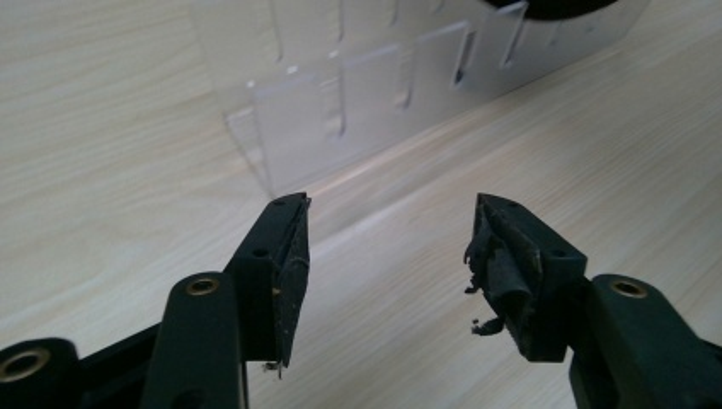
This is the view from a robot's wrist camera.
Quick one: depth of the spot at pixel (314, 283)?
0.170 m
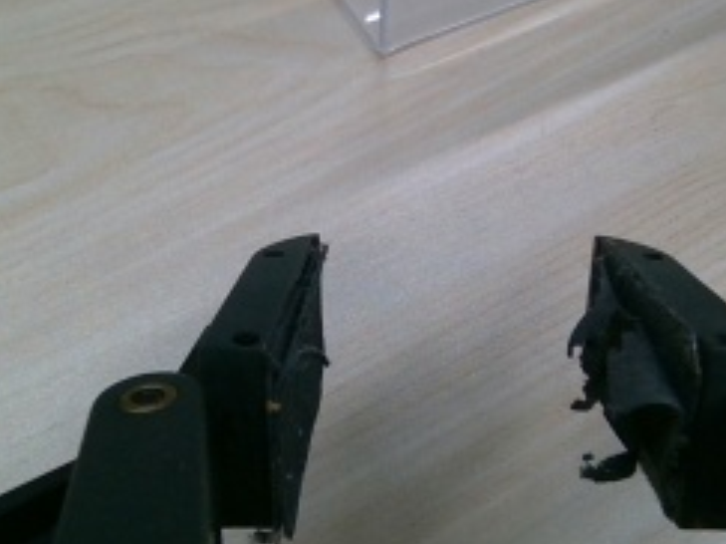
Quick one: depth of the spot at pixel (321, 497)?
0.123 m
